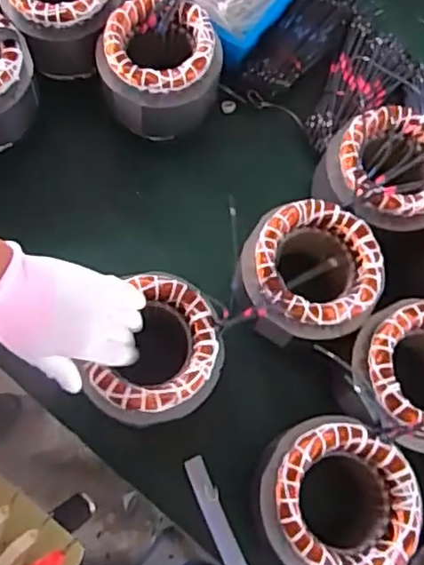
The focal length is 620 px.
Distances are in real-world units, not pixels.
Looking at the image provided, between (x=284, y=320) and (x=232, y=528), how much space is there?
9.24 inches

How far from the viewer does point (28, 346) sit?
551 mm

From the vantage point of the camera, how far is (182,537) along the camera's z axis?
131.5cm

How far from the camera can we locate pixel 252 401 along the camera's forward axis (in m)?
0.727

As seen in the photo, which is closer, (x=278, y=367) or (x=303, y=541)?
(x=303, y=541)

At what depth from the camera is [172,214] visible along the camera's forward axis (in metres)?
0.792

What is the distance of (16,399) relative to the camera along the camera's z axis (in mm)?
1484

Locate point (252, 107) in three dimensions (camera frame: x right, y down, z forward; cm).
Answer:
(5.5, -24.4, 84.4)

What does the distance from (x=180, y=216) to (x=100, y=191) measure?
0.364 feet

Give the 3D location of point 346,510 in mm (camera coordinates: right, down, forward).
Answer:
(171, 290, 848)

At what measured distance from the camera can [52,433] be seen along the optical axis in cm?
148.9

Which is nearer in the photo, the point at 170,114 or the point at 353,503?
the point at 170,114

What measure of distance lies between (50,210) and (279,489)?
42.7 cm

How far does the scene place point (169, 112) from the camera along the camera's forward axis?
73.2cm

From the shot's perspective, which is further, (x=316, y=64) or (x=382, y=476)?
(x=316, y=64)

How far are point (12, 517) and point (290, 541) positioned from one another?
25.1 centimetres

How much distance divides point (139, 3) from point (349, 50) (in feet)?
1.000

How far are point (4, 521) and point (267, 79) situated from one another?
61.9cm

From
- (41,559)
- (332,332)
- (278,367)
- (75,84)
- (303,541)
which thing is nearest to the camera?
(41,559)

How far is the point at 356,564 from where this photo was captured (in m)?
0.582

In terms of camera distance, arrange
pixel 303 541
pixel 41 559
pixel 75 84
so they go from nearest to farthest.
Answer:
pixel 41 559 < pixel 303 541 < pixel 75 84

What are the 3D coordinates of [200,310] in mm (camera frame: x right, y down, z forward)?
(-12, 26, 631)

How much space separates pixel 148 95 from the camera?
2.360 feet
